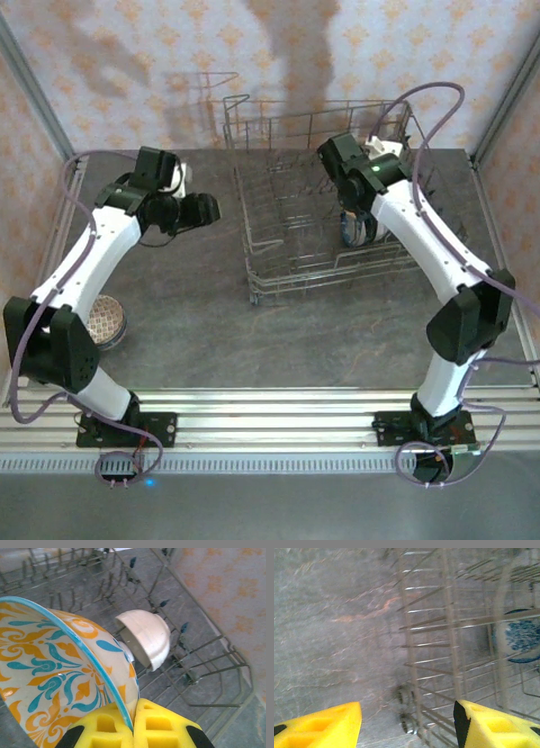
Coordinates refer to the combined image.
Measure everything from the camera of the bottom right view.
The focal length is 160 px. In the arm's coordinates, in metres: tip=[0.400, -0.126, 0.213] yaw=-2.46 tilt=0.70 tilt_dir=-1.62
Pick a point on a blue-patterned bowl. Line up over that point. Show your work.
Blue-patterned bowl: at (522, 634)
Going straight down, the gripper lands at: (349, 675)
Error right in the image ≈ 0.382 m
Error up in the image ≈ 0.077 m
Image right, in the arm's axes = (cos(yaw), sin(yaw)) = (cos(-2.46), sin(-2.46)) = (-0.777, -0.630)
Image up, in the arm's axes = (-sin(yaw), cos(yaw)) = (0.630, -0.777)
Move = error right * image right + error up * image up = 0.382 * (-0.777, -0.630) + 0.077 * (0.630, -0.777) = (-0.248, -0.300) m
New position = tip + move = (0.400, -0.126) + (-0.248, -0.300) = (0.152, -0.426) m
Length of the move = sqrt((-0.248)^2 + (-0.300)^2) = 0.389 m
Already lined up (within 0.02 m)? 0.389 >= 0.02, so no
